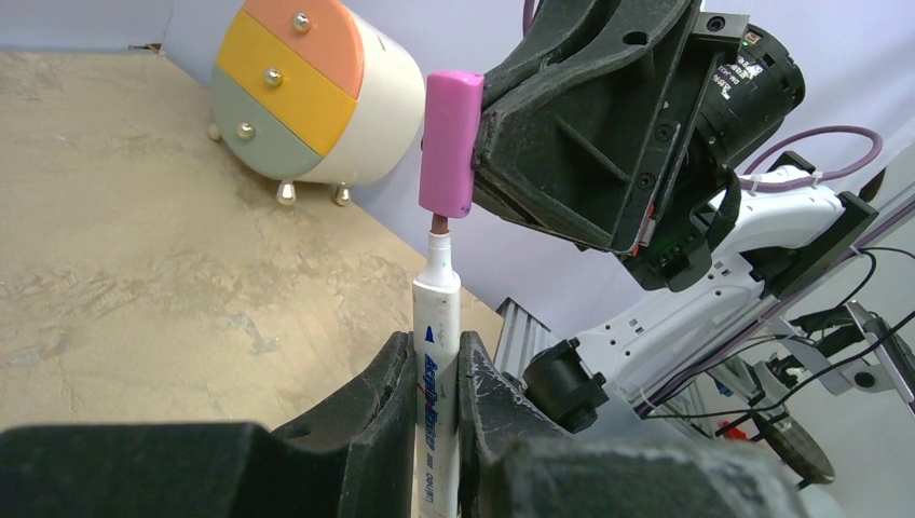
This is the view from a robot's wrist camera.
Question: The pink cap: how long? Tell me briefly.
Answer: About 30 mm, I think.

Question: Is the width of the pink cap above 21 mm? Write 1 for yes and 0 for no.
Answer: 0

